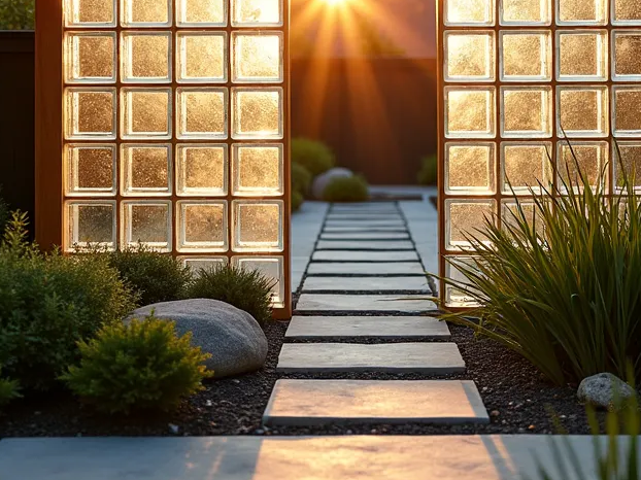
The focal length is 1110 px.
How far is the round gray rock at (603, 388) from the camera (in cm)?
435.9
